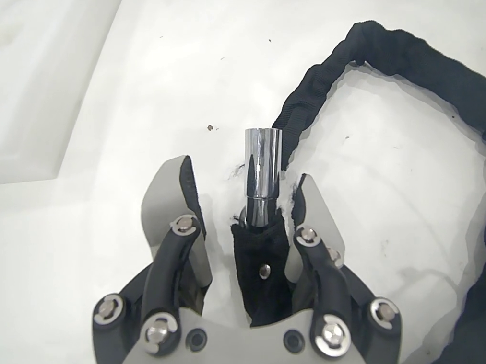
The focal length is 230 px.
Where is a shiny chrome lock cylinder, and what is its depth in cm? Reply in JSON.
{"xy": [263, 156], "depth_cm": 10.7}
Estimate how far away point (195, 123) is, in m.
0.18
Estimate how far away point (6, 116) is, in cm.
14.6
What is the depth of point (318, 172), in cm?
14.9
